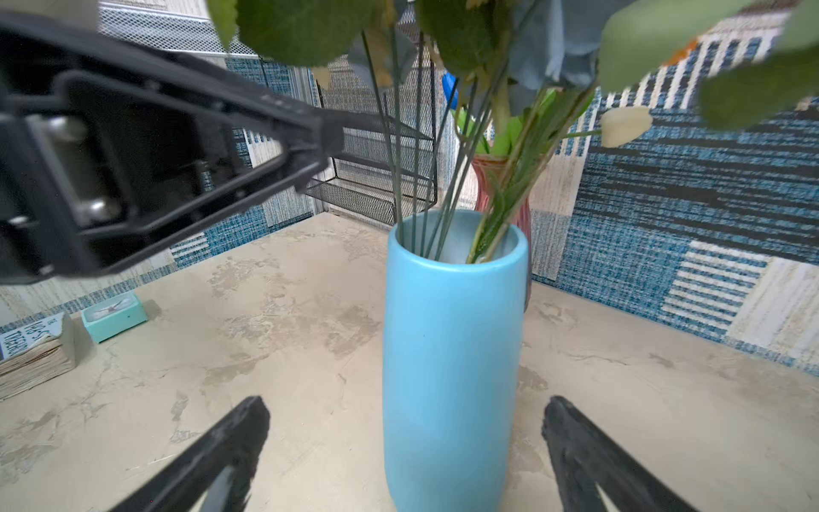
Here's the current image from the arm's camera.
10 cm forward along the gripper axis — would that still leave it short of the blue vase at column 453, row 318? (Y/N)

N

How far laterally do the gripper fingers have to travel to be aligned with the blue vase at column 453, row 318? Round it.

Right: 2 cm

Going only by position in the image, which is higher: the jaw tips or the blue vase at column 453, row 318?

The blue vase at column 453, row 318

